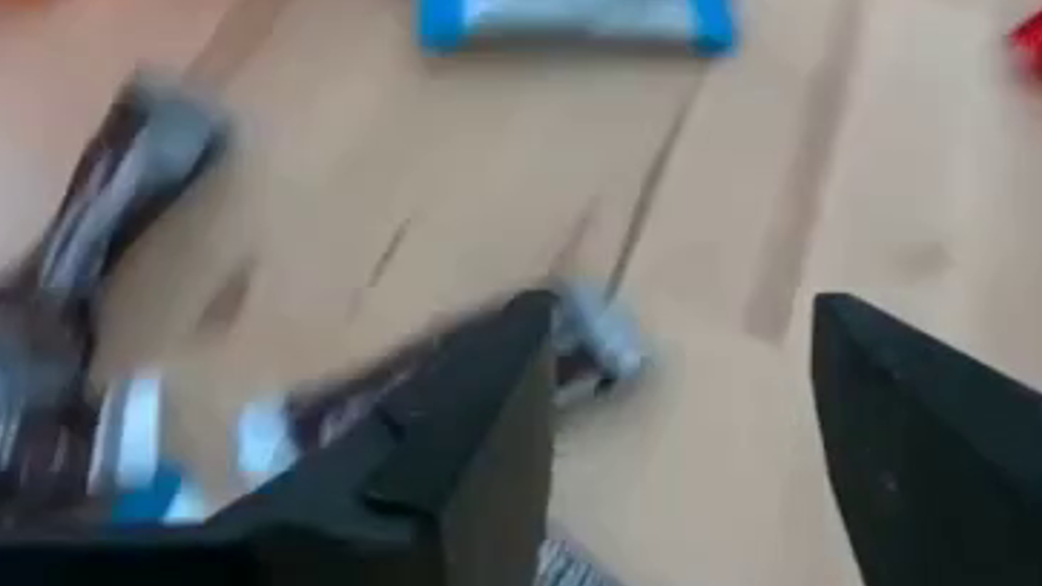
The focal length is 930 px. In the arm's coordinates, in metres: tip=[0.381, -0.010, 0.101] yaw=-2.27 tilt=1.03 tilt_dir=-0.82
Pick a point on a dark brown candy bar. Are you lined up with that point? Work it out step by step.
Dark brown candy bar: at (24, 343)
Spot straight below the gripper: (561, 565)
Gap right in the picture ≈ -0.113 m
Gap up in the picture ≈ 0.038 m
Picture right, in the arm's axes = (cos(yaw), sin(yaw)) = (cos(-2.27), sin(-2.27)) = (-0.644, -0.765)
Picture up, in the arm's axes = (-sin(yaw), cos(yaw)) = (0.765, -0.644)
Move = gap right * picture right + gap up * picture up = -0.113 * (-0.644, -0.765) + 0.038 * (0.765, -0.644) = (0.102, 0.062) m
New position = tip + move = (0.381, -0.010) + (0.102, 0.062) = (0.483, 0.052) m
Distance to move = sqrt(0.102^2 + 0.062^2) = 0.119 m
Lined up (within 0.02 m)? 0.119 >= 0.02, so no
